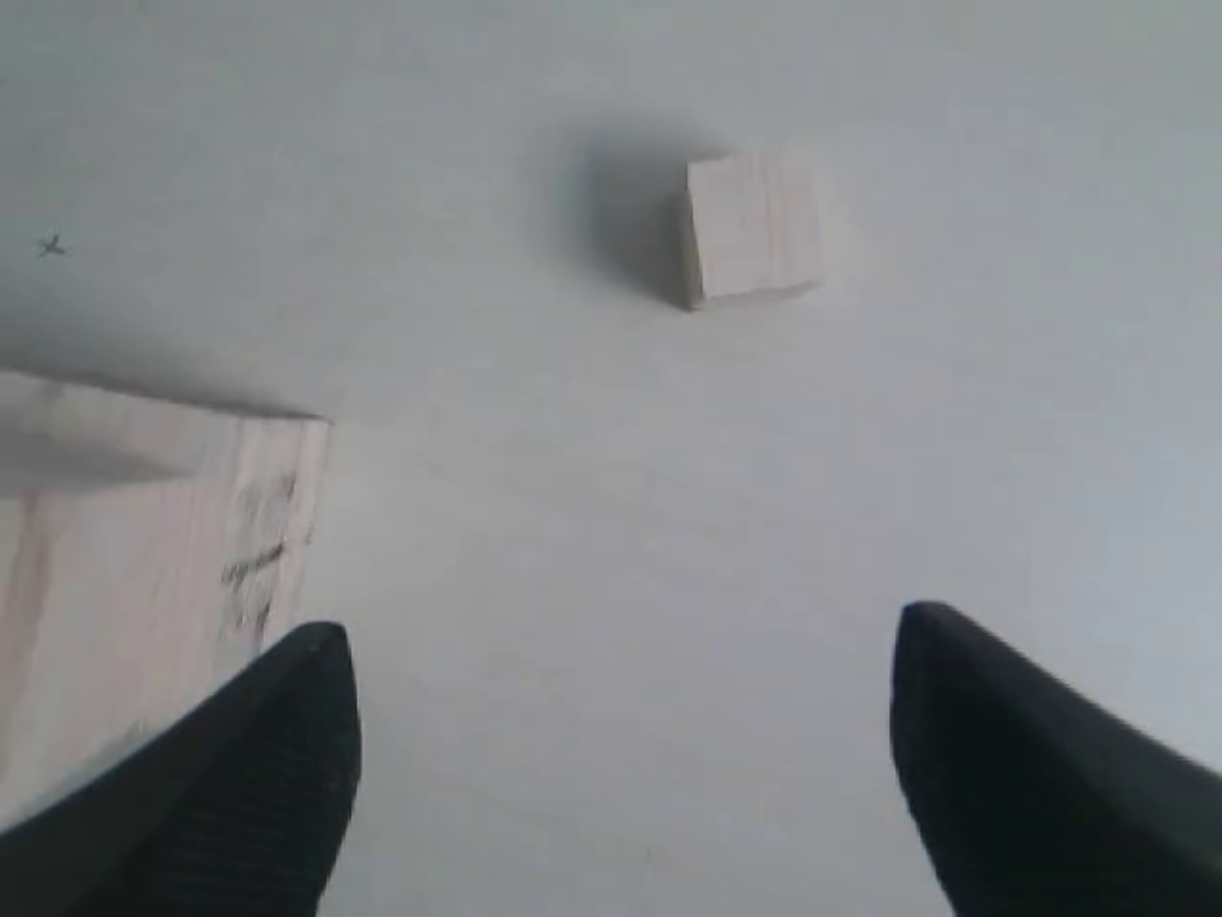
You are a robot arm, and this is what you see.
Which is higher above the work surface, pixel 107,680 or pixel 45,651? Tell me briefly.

It's pixel 45,651.

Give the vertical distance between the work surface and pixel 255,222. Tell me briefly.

It's 0 mm up.

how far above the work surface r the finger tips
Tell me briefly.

The drop is 201 mm.

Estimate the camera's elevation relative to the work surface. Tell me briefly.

It's 322 mm up.

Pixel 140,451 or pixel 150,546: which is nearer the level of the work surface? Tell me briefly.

Pixel 140,451 is lower.

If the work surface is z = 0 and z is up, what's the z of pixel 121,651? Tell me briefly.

It's 103 mm up.

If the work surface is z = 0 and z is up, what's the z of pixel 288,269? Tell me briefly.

Its height is 0 mm.

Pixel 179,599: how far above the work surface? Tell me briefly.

It's 80 mm up.

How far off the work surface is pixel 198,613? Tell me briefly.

It's 80 mm up.

